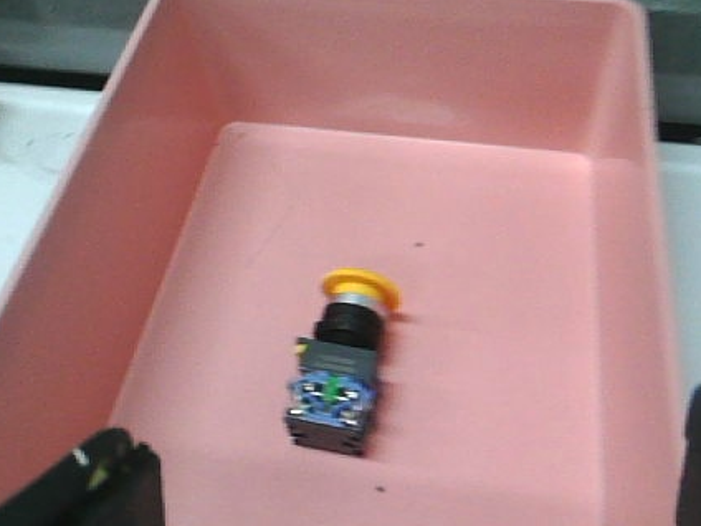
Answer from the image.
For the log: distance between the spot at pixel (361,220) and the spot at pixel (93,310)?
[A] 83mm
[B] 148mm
[B] 148mm
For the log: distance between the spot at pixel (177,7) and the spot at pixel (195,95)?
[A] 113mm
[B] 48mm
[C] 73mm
[B] 48mm
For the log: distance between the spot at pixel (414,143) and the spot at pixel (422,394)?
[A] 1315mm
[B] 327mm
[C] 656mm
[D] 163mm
[D] 163mm
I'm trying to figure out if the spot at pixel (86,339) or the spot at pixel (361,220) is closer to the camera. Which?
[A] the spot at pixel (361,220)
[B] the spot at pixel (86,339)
[B] the spot at pixel (86,339)
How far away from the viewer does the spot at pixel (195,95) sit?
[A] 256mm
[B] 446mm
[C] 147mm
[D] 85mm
[B] 446mm
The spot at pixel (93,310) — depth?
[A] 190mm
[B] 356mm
[B] 356mm
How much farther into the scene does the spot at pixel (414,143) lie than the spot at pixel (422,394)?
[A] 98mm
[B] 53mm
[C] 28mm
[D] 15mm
[A] 98mm
